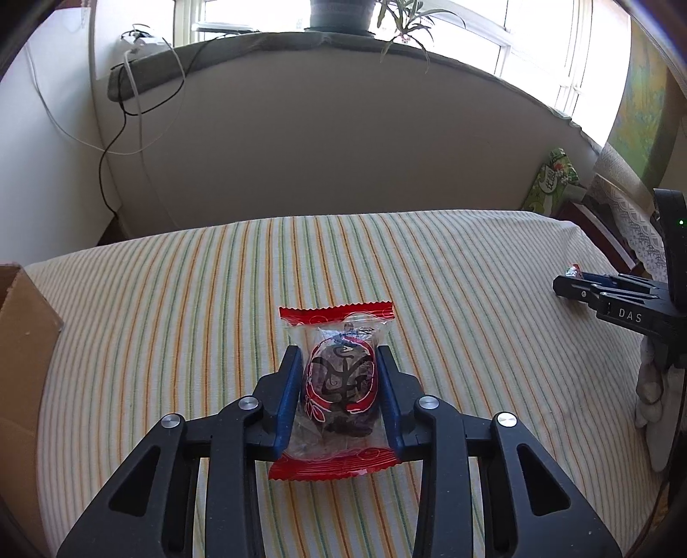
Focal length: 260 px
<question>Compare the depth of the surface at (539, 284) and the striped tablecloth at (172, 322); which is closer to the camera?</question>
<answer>The striped tablecloth at (172, 322)</answer>
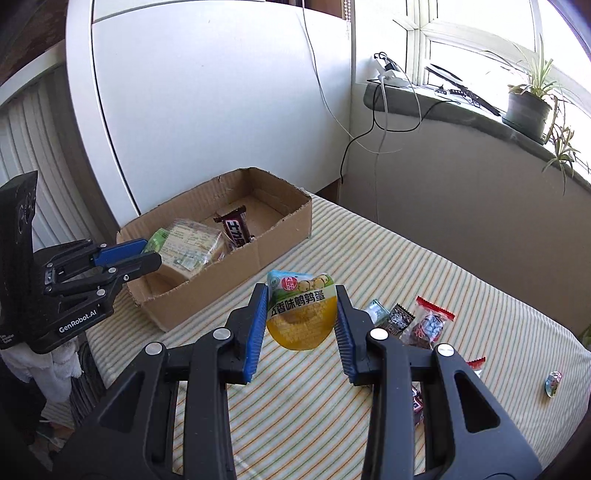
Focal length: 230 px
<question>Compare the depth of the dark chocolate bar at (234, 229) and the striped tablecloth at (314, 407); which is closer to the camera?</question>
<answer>The striped tablecloth</answer>
